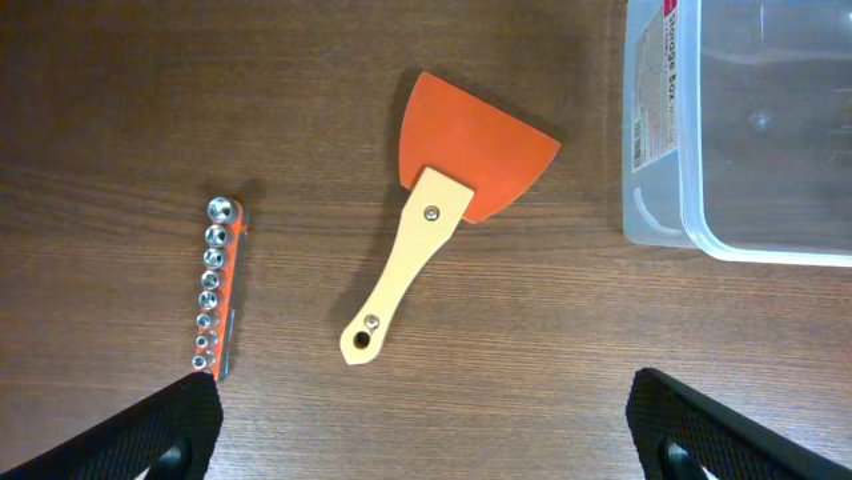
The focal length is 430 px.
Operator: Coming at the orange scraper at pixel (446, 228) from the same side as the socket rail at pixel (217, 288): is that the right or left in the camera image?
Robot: left
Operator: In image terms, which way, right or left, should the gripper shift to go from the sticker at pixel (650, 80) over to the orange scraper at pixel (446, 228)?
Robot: left
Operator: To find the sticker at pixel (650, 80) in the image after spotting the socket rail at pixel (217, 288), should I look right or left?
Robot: right
